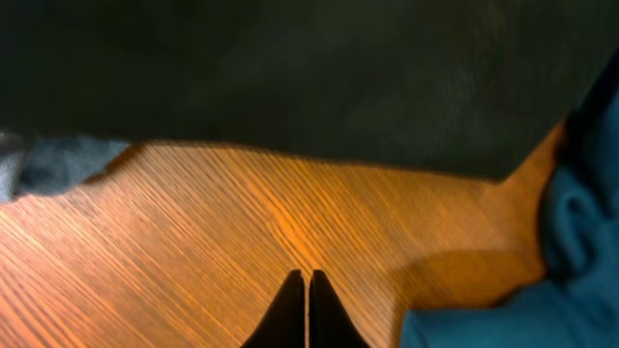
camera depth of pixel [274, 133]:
10.2 centimetres
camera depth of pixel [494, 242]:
17.8 centimetres
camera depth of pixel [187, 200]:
16.6 centimetres
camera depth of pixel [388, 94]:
9.9 centimetres
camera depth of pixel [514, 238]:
17.8 centimetres
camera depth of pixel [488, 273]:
18.0 centimetres
